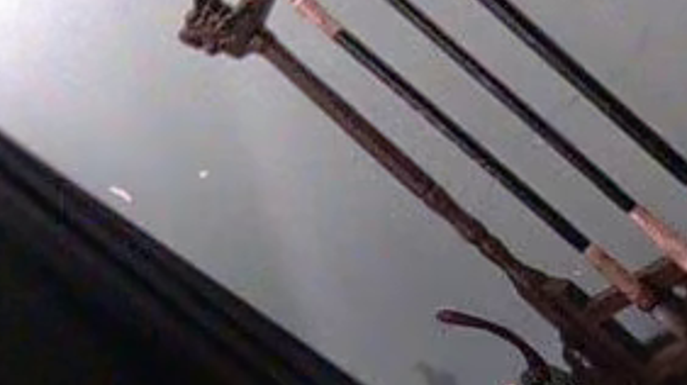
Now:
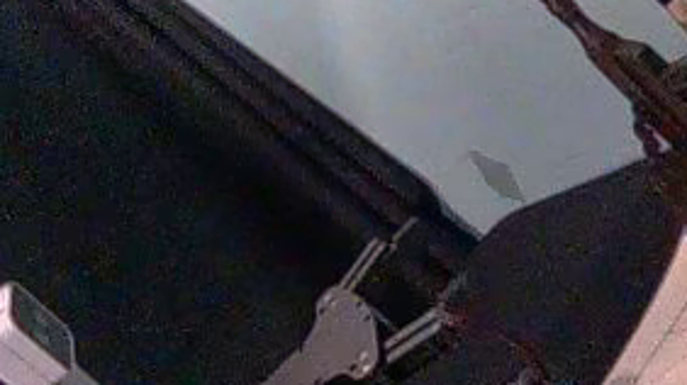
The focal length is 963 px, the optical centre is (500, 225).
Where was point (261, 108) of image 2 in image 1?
[213, 328]
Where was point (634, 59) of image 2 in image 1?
[559, 294]
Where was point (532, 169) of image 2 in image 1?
[477, 380]
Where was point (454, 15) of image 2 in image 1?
[398, 242]
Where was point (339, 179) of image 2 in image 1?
out of view
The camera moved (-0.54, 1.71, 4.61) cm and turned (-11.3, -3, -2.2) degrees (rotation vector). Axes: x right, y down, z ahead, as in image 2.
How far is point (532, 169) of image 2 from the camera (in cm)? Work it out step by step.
Match in image 1: (477, 380)
Lens distortion: small
Without the rotation = (477, 380) rotated by (11.3, 3, 2.2) degrees = (525, 189)
Disparity in y = 189 - 169 = 20 px
Pixels from centre = 189 - 225 = -36 px
Depth = (focal length * move down - pixels from centre * move ahead) / disparity = (963 * 1.71 - (-36) * 4.61) / 20 = (1646.73 - (-165.96)) / 20 = 1812.69 / 20 = 90.6 cm
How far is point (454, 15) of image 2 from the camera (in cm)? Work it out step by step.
Match in image 1: (398, 242)
Lens distortion: small
Without the rotation = (398, 242) rotated by (11.3, 3, 2.2) degrees = (451, 47)
Disparity in y = 47 - 15 = 32 px
Pixels from centre = 47 - 225 = -178 px
Depth = (focal length * move down - pixels from centre * move ahead) / disparity = (963 * 1.71 - (-178) * 4.61) / 32 = (1646.73 - (-820.58)) / 32 = 2467.31 / 32 = 77.1 cm
